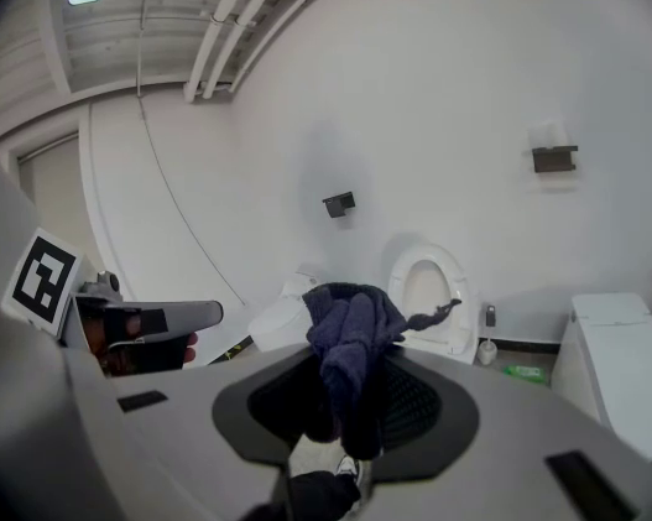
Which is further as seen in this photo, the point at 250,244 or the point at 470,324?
the point at 250,244

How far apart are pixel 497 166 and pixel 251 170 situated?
6.657 feet

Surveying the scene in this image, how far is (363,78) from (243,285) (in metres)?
1.924

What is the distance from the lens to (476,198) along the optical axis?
664 mm

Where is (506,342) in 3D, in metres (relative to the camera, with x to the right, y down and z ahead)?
(1.054, 0.506, 0.769)

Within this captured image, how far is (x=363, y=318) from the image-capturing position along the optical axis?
0.098 meters

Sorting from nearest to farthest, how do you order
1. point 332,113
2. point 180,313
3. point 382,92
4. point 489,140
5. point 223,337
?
point 180,313 → point 489,140 → point 382,92 → point 332,113 → point 223,337

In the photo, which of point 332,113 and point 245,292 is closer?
point 332,113

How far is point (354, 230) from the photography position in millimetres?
1231

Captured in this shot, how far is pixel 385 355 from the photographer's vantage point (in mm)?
87

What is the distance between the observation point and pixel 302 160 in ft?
4.193

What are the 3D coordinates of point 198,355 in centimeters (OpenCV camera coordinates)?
(-120.9, 89.4, 150.6)

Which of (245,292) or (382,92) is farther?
(245,292)

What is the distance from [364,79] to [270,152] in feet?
3.313

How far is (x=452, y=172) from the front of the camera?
694mm

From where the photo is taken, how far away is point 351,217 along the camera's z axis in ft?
3.931

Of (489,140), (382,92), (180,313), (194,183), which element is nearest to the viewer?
(180,313)

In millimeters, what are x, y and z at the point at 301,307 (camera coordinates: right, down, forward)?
(-177, 333, 1310)

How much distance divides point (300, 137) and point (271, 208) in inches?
30.52

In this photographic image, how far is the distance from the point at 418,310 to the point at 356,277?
0.676 m

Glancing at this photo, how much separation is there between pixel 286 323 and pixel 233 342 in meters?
0.933

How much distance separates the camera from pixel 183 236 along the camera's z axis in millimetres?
1452

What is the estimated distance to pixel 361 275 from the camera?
135.1 centimetres
